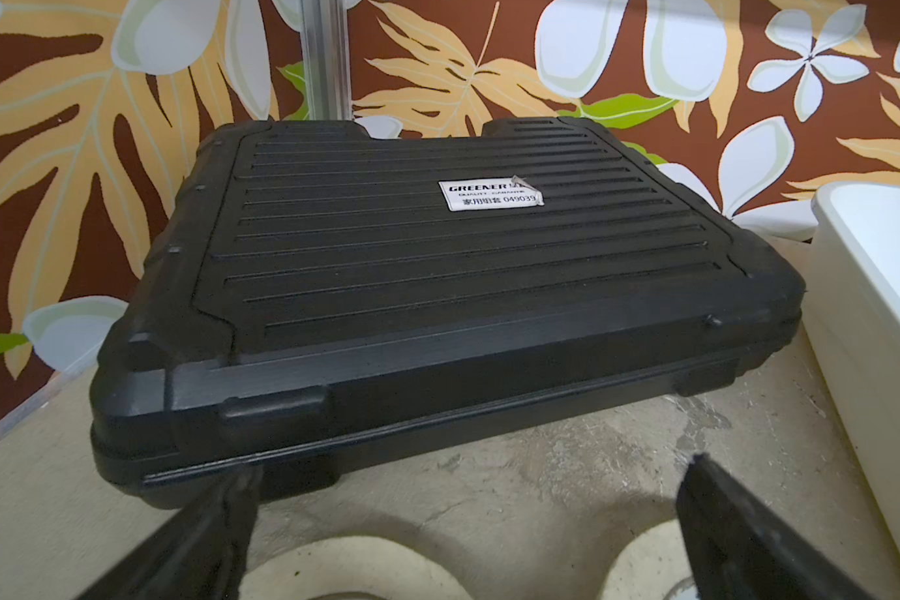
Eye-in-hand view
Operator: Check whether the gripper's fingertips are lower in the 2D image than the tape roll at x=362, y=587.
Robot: No.
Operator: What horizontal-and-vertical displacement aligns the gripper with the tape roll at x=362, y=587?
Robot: Left 39 mm; down 80 mm.
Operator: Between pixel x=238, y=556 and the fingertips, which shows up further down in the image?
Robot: Pixel x=238, y=556.
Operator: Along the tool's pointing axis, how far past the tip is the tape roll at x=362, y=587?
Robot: Roughly 22 mm.
